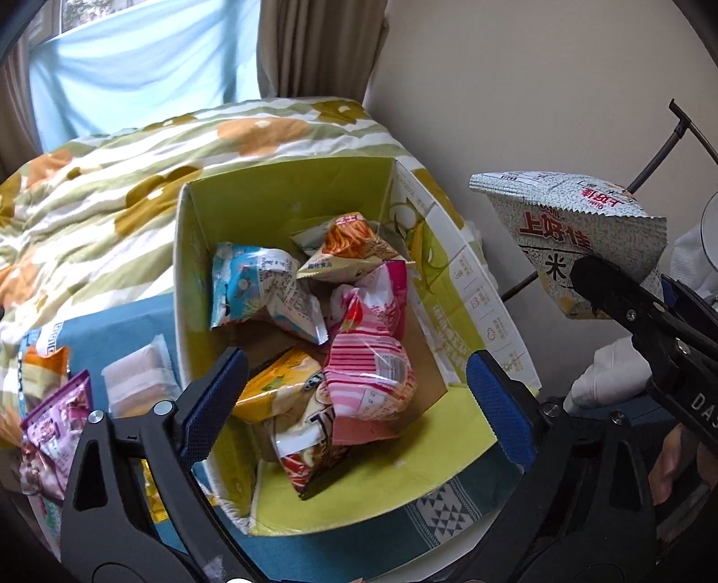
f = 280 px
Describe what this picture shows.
An open cardboard box holding colorful snack packets sits by a bed, while another gripper on the right holds up a snack packet.
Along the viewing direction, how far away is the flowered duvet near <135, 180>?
~596 mm.
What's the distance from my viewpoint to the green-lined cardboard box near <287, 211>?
~318 mm.
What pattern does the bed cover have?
It has stripes with large flowers on them.
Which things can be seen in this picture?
There is an open box, several snack packets, a bed, curtains, a window and black gripper parts.
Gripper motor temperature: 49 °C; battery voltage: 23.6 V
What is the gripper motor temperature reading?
49 °C
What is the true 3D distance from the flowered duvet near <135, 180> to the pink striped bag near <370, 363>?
~866 mm.
